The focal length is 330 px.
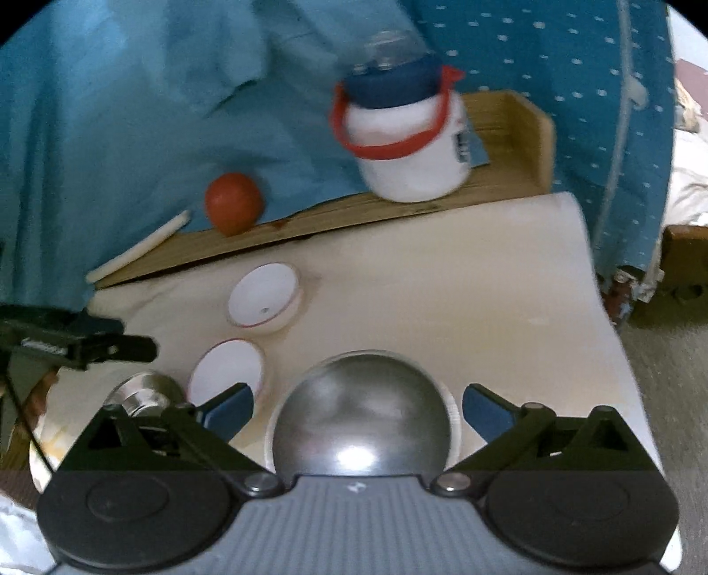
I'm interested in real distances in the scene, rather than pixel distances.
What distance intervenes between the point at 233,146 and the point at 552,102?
1.184ft

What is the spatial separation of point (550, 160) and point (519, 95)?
0.09 metres

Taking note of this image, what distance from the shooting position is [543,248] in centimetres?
25.1

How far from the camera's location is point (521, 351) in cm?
24.4

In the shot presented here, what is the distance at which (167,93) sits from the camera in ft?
0.57

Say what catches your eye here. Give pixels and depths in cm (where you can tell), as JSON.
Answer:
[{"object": "red handle", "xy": [407, 141], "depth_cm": 21.8}, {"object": "large steel bowl", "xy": [363, 415]}]

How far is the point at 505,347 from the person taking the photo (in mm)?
251

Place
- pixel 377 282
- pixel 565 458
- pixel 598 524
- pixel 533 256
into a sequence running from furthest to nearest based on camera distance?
pixel 377 282, pixel 533 256, pixel 565 458, pixel 598 524

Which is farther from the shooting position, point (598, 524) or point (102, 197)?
point (102, 197)

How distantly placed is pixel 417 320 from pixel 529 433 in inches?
8.82

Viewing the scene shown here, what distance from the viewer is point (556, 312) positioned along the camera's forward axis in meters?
0.25

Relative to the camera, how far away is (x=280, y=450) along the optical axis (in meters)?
0.20

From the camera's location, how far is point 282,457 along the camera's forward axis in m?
0.20

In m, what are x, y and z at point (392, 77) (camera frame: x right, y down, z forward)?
(0.026, -0.173, 0.200)

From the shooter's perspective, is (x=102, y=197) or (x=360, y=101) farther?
(x=102, y=197)

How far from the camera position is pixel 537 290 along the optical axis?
10.47 inches

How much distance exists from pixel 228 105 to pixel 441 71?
0.21 metres

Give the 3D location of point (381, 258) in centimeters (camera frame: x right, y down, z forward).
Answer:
(2.5, -5.1, 33.9)
